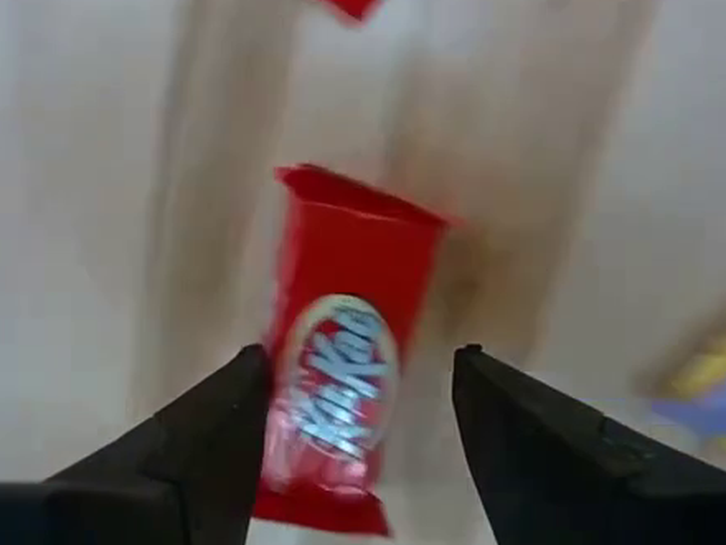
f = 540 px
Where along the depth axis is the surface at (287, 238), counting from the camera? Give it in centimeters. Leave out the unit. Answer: 10.2
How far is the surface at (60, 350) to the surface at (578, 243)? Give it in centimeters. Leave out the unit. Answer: 11.4
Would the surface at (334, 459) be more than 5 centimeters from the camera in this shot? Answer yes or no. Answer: Yes.
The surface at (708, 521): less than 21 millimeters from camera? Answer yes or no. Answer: No.
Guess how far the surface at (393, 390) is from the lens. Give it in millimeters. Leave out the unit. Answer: 109
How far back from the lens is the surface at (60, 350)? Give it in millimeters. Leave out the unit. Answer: 112
